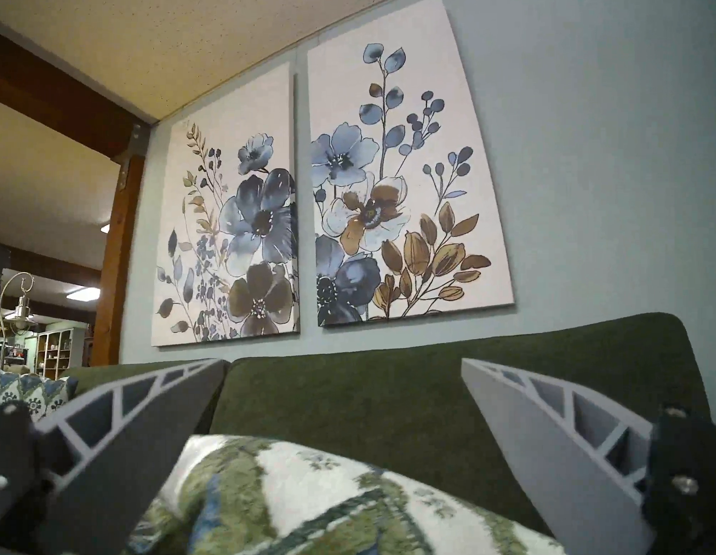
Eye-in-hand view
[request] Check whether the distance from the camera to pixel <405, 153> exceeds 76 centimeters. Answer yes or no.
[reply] Yes
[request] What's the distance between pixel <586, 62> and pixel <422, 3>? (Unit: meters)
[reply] ~0.670 meters
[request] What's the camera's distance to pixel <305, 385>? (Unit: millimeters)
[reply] ~745 millimeters
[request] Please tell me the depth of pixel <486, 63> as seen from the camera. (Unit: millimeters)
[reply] ~1122 millimeters
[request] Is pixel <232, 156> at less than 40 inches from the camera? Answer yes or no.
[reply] No
